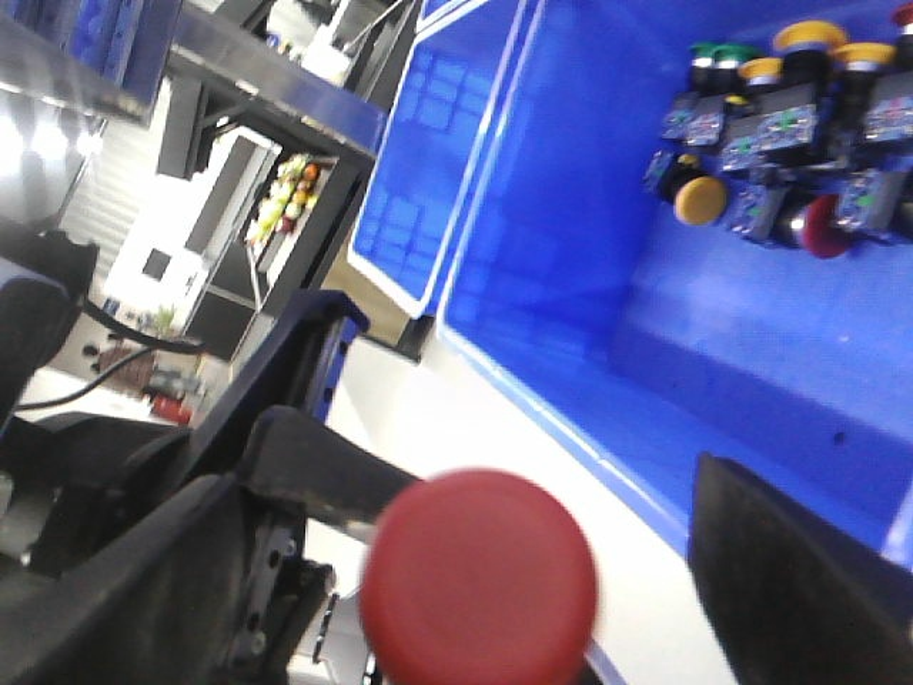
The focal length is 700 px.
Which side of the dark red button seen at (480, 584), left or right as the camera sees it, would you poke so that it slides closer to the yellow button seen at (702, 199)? left
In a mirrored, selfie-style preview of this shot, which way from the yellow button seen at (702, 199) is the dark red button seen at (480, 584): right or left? right
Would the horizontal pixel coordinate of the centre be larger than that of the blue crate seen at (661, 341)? no
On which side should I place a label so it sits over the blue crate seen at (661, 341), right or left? right
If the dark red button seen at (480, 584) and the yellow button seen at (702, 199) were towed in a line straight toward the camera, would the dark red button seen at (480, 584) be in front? yes
